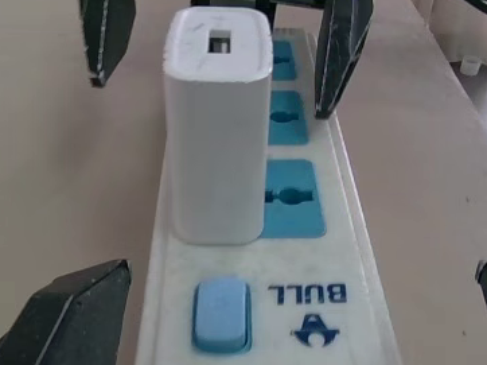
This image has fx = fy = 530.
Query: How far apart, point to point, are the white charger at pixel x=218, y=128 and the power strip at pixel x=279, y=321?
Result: 1.7 in
